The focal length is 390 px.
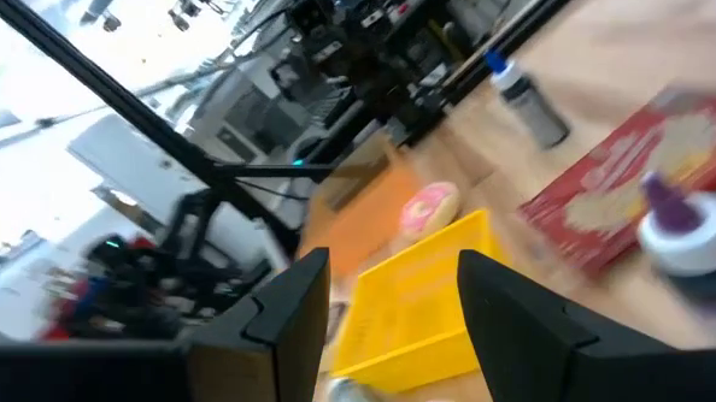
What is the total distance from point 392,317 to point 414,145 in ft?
1.353

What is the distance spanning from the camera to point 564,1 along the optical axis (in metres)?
0.641

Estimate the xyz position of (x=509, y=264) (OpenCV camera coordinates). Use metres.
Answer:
(0.130, 0.054, 0.336)

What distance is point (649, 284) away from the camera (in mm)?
239

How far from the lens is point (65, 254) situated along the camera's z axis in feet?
9.646

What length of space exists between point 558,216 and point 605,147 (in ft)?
0.241

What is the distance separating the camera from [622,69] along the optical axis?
405mm

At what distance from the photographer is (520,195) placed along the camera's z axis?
1.287 ft

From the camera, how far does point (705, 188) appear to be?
24.1 cm

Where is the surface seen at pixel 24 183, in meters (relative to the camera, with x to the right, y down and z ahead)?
(-2.419, -0.127, 2.806)

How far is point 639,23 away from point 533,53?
17.1 cm

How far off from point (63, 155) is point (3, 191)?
0.439 metres

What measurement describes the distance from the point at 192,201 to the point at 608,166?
0.779 meters

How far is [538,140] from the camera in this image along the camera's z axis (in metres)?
0.412

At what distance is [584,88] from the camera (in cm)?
43.4

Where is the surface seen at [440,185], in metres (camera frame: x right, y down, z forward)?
(0.100, -0.018, 0.473)

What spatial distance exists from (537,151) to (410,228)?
163 millimetres

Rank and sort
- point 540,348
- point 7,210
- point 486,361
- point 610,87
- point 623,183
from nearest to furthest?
1. point 540,348
2. point 486,361
3. point 623,183
4. point 610,87
5. point 7,210

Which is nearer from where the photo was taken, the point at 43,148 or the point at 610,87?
the point at 610,87

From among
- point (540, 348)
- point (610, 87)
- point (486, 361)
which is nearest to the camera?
point (540, 348)

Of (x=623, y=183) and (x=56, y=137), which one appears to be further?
(x=56, y=137)

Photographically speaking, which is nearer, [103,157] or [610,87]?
[610,87]

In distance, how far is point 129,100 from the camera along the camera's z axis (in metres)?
0.649
